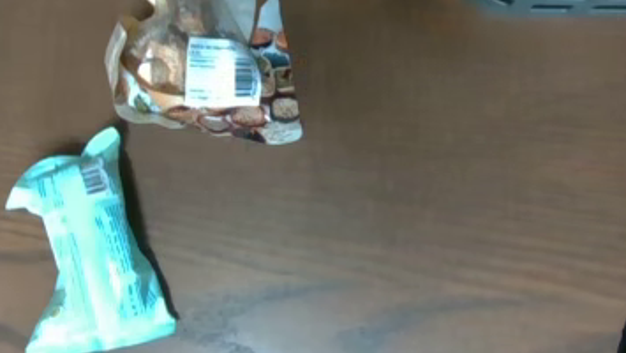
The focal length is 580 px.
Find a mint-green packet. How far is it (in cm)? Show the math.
Position in the image: (106, 315)
Edge pixels: (46, 160), (102, 350)
Size in the image = √((102 − 46)² + (350 − 160)²) = 198 px
Physical size ≈ 11.7 cm
Depth = focal length × physical size / size in the image = 580 × 11.7 / 198 = 34.3 cm
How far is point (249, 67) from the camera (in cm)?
35.0
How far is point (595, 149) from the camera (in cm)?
34.2
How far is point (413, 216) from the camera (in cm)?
34.8
